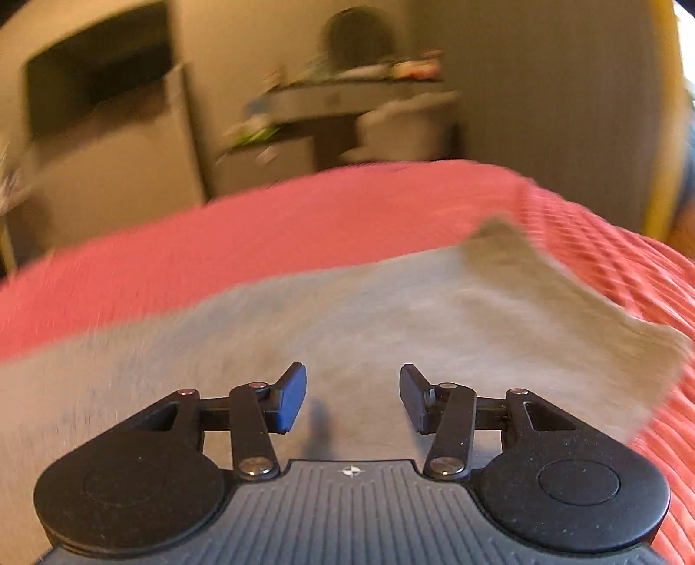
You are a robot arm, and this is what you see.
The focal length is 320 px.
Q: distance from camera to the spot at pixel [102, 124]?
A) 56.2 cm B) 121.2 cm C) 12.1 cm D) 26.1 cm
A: B)
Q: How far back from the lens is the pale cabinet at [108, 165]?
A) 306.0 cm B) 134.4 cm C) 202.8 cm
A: B)
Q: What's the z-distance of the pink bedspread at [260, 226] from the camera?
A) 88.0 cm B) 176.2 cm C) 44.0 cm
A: C)
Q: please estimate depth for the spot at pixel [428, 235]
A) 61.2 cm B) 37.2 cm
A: B)
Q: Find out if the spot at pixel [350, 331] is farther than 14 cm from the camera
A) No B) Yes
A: B)
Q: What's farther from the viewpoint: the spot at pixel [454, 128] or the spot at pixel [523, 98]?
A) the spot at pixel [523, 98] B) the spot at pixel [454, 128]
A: B)
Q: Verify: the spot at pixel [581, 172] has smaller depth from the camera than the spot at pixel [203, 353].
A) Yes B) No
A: B)
